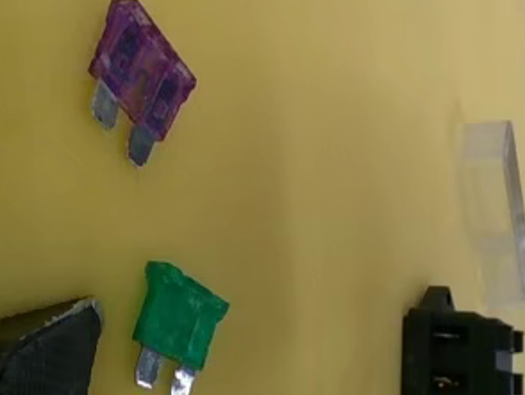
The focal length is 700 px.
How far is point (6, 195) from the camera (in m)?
0.084
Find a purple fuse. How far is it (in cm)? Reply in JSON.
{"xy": [140, 70], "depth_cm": 10.3}
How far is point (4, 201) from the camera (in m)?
0.083
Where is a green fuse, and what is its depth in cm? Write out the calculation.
Pixel: (179, 315)
Edge pixels: (144, 386), (191, 279)
Apparent size = √((191 − 144)² + (386 − 279)²) = 117 px
Real size ≈ 1.8 cm
Distance from the camera = focal length × real size / apparent size = 700 × 1.8 / 117 = 10.8 cm
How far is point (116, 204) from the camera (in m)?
0.102
